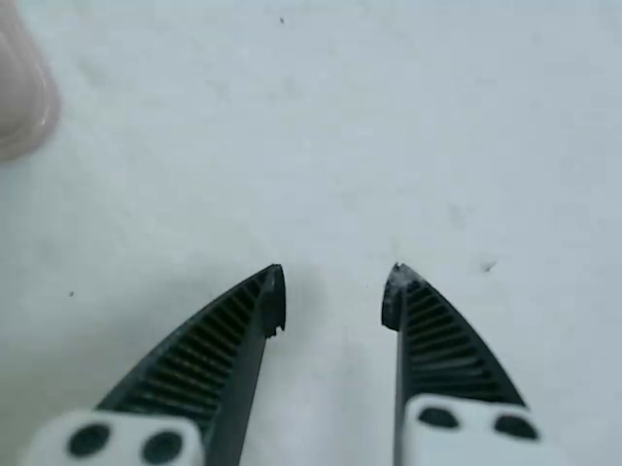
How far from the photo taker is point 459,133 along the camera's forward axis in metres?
0.194

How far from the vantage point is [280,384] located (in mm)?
161

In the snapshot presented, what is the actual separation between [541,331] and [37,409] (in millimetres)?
192

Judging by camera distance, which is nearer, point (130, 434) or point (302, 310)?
point (130, 434)

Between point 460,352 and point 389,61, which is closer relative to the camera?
point 460,352

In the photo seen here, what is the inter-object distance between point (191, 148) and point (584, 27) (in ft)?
0.673

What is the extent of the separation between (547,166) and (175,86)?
0.544ft

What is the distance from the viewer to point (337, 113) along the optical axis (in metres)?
0.186

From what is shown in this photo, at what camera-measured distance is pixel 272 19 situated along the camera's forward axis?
0.191 metres

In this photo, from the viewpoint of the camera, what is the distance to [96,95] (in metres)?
0.170

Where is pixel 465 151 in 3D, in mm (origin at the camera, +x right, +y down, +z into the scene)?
(63, -36, 192)

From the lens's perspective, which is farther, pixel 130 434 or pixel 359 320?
pixel 359 320

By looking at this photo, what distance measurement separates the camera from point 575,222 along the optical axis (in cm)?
19.9

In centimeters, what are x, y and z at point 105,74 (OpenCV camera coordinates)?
(-8.4, -6.3, 17.3)

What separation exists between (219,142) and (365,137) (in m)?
0.061

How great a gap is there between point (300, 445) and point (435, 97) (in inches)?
6.07

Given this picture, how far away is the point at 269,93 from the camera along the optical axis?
0.183 meters

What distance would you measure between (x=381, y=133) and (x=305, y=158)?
0.035 meters

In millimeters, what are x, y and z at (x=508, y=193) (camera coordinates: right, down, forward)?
(83, -17, 193)

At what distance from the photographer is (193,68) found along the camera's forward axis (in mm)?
180

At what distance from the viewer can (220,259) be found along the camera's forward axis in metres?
0.165
